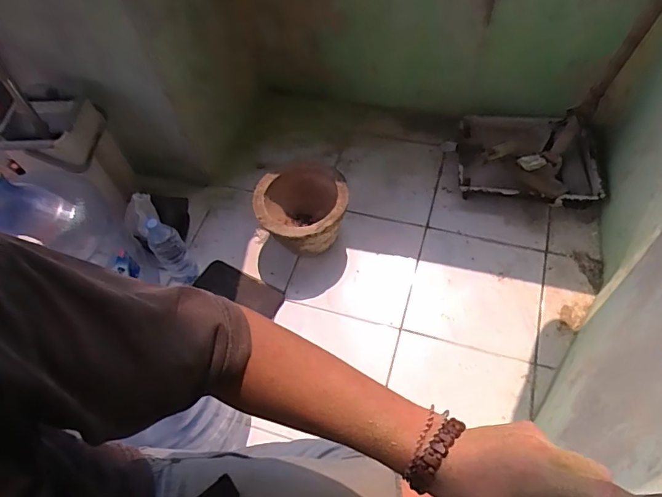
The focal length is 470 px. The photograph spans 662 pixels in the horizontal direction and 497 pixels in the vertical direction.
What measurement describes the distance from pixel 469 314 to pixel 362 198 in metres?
0.432

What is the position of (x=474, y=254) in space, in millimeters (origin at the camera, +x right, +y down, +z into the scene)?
(362, 15, 1179)

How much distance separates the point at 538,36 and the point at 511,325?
2.515 ft

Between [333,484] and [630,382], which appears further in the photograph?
[630,382]

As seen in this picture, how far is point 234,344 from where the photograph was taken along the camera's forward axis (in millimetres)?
344

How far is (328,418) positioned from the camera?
34.4 cm

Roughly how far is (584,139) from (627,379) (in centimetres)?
83.5

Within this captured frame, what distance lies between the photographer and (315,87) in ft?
4.813

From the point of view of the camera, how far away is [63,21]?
1011 mm

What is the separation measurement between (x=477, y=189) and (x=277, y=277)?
1.873 ft

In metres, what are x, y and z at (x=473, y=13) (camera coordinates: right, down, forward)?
(0.389, -0.643, 1.271)

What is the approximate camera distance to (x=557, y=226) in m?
1.217

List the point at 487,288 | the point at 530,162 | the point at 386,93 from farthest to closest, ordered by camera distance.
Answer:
the point at 386,93 > the point at 530,162 > the point at 487,288

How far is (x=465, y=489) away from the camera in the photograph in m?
0.309

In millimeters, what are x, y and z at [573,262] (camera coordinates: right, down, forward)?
(600, 36, 1150)

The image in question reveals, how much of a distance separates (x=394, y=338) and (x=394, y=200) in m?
0.415

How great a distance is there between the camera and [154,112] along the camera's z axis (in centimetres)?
121.4

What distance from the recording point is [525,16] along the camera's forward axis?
3.959 ft

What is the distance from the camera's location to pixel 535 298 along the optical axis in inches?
43.39

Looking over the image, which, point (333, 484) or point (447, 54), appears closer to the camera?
point (333, 484)

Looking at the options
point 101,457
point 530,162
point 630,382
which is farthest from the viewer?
point 530,162

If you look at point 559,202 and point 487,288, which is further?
point 559,202

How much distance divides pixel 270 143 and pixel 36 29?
2.205 ft
